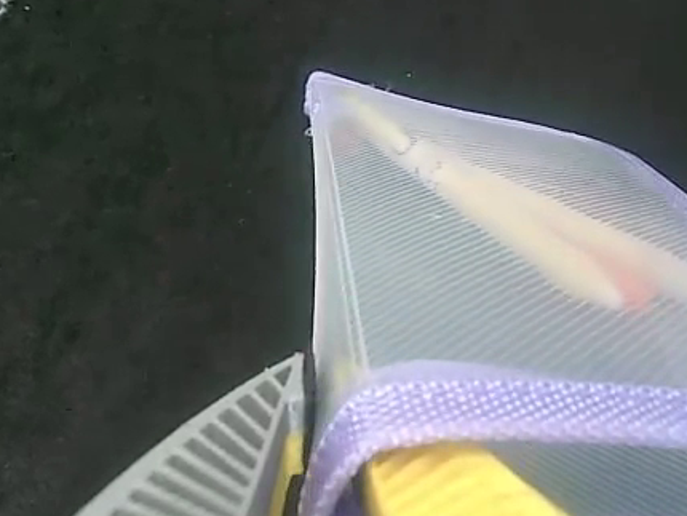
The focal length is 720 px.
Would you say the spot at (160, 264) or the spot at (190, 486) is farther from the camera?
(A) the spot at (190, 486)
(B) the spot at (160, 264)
(B)
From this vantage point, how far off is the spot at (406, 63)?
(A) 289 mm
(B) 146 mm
(A)
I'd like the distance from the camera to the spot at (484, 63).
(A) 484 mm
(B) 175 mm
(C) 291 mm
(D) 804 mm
(C)
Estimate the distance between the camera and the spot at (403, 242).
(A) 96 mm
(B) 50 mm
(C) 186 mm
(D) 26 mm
(C)
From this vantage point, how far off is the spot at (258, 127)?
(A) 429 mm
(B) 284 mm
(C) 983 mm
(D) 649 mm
(B)
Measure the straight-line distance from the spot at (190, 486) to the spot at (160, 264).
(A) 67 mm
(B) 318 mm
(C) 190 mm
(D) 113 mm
(C)
